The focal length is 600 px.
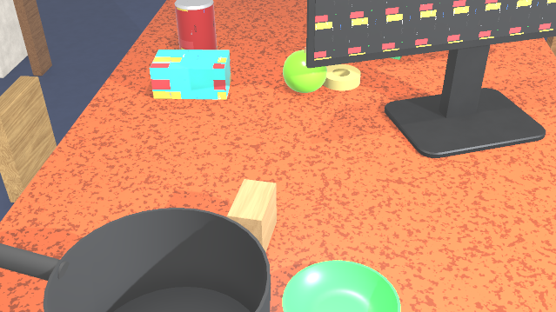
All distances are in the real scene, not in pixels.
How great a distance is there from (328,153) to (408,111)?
17.7 cm

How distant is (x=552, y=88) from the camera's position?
1078mm

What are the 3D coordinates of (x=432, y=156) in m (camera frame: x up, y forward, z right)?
(0.000, 0.891, 0.230)

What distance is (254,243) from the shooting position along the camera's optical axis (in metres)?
0.581

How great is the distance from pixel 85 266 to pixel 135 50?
28.30 inches

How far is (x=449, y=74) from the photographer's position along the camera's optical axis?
94.2 centimetres

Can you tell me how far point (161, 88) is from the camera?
1.044 metres

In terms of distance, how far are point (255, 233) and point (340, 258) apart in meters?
0.110

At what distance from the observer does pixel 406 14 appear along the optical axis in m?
0.838

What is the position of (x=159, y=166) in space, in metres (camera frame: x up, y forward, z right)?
(-0.016, 0.885, -0.175)

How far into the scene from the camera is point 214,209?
799mm

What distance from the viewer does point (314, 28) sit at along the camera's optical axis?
81.2 cm

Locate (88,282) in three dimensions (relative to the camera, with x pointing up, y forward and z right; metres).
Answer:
(-0.127, 0.602, -0.191)

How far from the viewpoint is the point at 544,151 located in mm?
907

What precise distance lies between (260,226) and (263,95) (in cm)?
42.3

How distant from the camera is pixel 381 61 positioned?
1177mm
